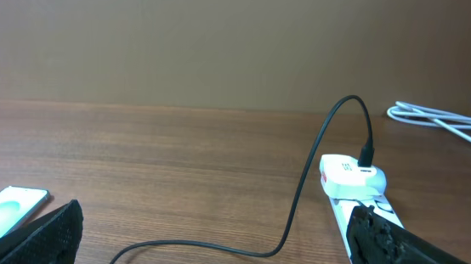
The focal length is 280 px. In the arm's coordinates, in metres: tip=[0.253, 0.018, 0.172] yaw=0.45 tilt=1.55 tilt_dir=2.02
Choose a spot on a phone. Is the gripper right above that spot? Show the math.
Phone: pixel (6, 211)
Where the gripper would land: below the picture
Gap right in the picture ≈ -0.259 m
Gap up in the picture ≈ 0.182 m
Picture right, in the arm's axes = (cos(yaw), sin(yaw)) = (cos(0.45), sin(0.45)) = (0.900, 0.435)
Picture up, in the arm's axes = (-sin(yaw), cos(yaw)) = (-0.435, 0.900)
Move = gap right × picture right + gap up × picture up = -0.259 × (0.900, 0.435) + 0.182 × (-0.435, 0.900) = (-0.312, 0.051) m
Target = tip + move = (0.253, 0.018) + (-0.312, 0.051) = (-0.059, 0.069) m
Distance to move = √((-0.312)² + 0.051²) = 0.316 m
Lined up (within 0.02 m)? 0.316 ≥ 0.02, so no
